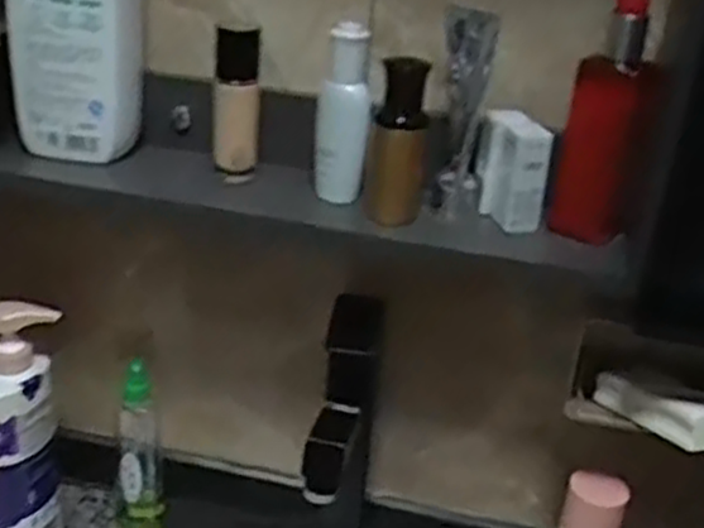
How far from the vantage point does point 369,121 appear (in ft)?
2.12

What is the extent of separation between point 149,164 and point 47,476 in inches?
12.20

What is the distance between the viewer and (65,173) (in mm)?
718

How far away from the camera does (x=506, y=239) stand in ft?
2.16

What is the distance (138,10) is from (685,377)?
492 mm

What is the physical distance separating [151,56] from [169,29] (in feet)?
0.09

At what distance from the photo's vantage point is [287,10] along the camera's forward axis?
721 mm

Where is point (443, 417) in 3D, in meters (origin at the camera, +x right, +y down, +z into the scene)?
(0.081, 0.136, 0.826)

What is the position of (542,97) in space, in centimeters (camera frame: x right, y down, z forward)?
(13.6, -11.9, 66.5)

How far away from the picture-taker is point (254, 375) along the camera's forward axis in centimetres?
87.0

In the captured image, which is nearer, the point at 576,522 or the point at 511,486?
the point at 576,522

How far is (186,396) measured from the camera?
893mm

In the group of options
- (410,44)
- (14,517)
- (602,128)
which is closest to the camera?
(602,128)

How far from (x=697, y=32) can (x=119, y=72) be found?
404 mm

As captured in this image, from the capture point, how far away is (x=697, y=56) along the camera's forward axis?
0.56 meters

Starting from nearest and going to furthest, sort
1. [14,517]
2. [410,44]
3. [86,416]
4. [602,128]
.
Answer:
[602,128] → [410,44] → [14,517] → [86,416]

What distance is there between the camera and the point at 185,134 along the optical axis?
0.75 m

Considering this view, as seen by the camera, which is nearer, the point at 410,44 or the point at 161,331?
the point at 410,44

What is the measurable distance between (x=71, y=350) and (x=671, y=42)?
1.948ft

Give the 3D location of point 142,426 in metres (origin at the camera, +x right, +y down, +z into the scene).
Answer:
(-0.182, 0.141, 0.802)

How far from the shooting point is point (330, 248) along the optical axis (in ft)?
2.51

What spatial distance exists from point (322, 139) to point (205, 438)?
0.37 metres
